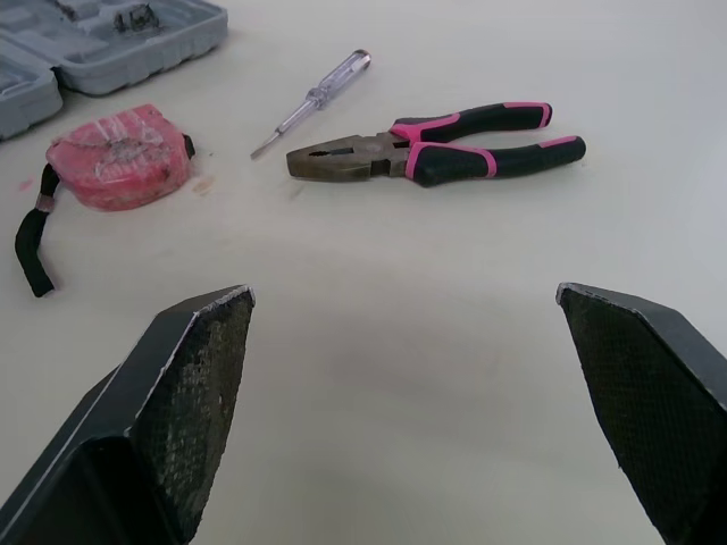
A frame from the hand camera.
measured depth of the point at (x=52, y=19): 314 millimeters.
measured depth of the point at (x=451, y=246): 196 millimeters.
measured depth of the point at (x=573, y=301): 95 millimeters.
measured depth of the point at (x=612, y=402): 79 millimeters.
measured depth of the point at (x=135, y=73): 273 millimeters.
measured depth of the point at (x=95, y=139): 204 millimeters.
